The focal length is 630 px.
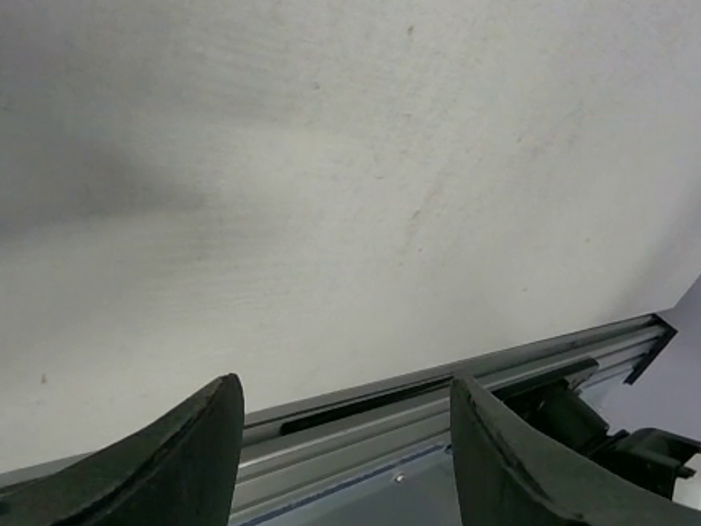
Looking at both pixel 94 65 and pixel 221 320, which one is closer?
pixel 94 65

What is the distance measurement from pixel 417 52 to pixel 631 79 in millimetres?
156

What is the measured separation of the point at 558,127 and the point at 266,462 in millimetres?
221

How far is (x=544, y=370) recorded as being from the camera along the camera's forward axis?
0.54 m

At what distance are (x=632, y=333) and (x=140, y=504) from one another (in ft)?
2.35

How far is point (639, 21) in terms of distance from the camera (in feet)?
0.93

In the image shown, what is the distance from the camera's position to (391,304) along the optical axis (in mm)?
302

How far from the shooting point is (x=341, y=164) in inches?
8.74

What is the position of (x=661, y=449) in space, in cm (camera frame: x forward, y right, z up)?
(49.6, 25.5, -15.2)

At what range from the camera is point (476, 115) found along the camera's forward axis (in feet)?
0.83

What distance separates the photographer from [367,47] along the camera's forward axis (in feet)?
0.65

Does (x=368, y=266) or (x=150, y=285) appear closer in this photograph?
(x=150, y=285)

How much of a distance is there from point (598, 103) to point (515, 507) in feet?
0.89

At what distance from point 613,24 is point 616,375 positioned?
0.58 metres

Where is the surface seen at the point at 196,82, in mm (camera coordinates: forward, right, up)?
(168, -39, 46)

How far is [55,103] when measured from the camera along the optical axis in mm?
149

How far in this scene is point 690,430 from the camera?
767mm

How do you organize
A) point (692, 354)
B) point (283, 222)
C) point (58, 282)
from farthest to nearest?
point (692, 354)
point (283, 222)
point (58, 282)

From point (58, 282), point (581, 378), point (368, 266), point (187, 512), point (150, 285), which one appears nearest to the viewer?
point (187, 512)

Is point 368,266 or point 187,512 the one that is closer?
point 187,512

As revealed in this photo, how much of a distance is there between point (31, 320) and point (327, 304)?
0.12 m

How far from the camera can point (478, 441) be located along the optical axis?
0.354ft

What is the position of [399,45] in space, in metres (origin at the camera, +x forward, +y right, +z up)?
(0.205, 0.016, 0.068)
